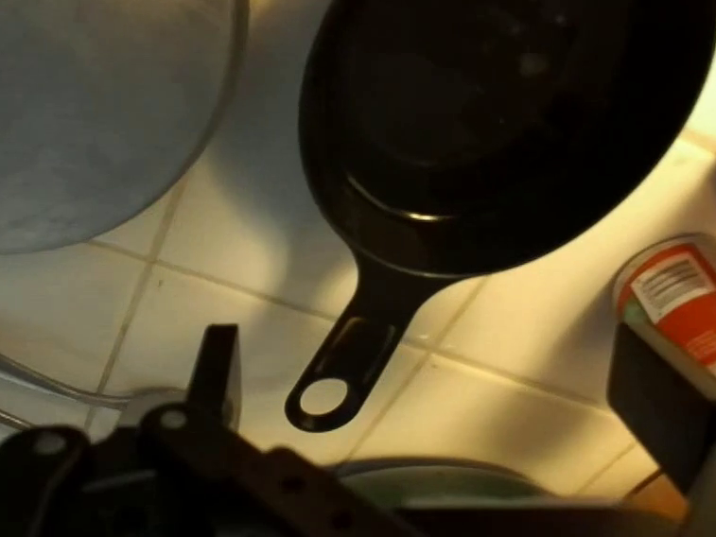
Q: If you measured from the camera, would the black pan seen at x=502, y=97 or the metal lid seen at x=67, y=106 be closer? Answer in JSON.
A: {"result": "metal lid"}
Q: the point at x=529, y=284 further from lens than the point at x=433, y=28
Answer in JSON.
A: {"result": true}
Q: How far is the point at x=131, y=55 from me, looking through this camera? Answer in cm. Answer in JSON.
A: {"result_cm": 16.6}
